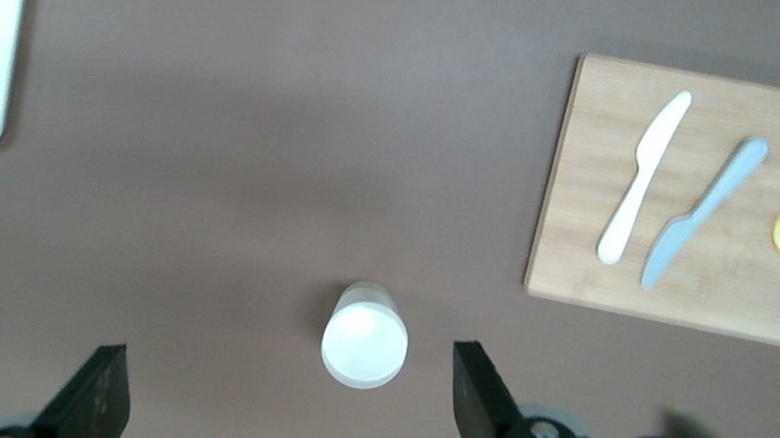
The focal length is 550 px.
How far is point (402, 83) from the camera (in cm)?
54.7
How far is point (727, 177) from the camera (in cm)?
52.1
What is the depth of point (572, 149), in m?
0.534
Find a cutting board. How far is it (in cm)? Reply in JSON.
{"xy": [720, 283], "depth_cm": 53.8}
